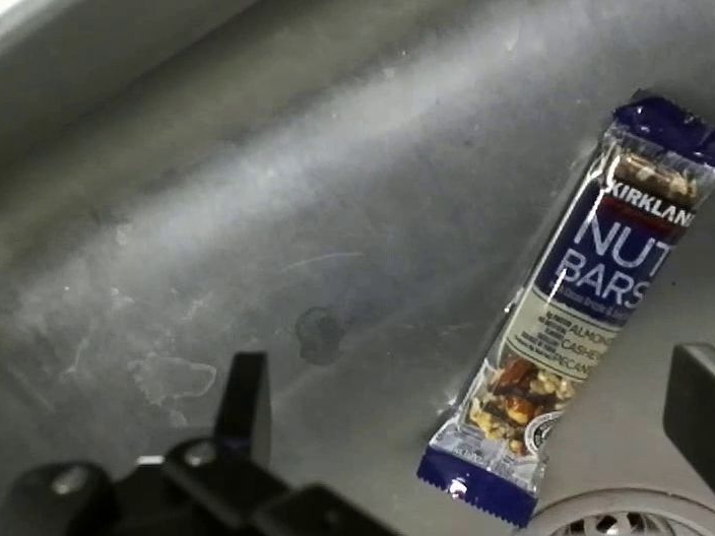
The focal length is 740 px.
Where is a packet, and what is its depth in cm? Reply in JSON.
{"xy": [662, 159], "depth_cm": 23.3}
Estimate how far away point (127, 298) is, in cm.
29.0
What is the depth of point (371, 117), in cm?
25.2
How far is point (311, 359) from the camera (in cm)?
28.7
